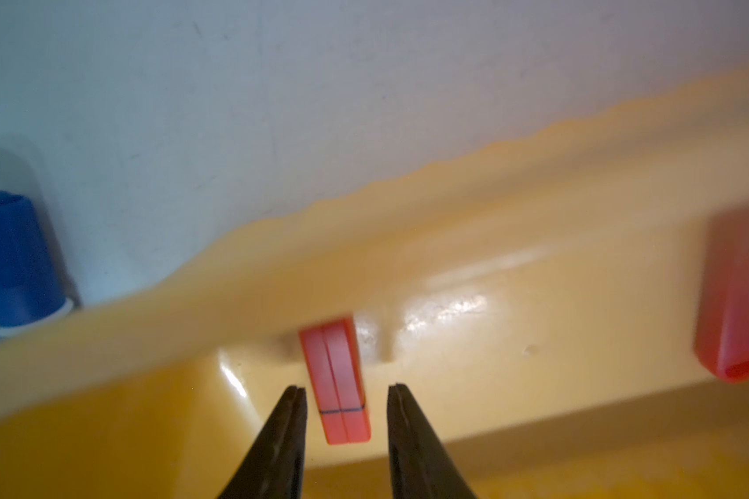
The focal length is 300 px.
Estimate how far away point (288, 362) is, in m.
0.109
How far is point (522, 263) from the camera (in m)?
0.090
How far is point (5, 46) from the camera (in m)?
0.074
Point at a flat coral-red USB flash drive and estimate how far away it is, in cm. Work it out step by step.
Pixel: (339, 383)
Edges: (312, 385), (361, 377)
Apparent size = √((361 − 312)² + (385 − 377)²) = 50 px
Real size ≈ 1.7 cm
Depth = focal length × real size / apparent size = 300 × 1.7 / 50 = 10.2 cm
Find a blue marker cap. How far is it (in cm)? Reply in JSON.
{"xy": [9, 259], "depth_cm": 8.1}
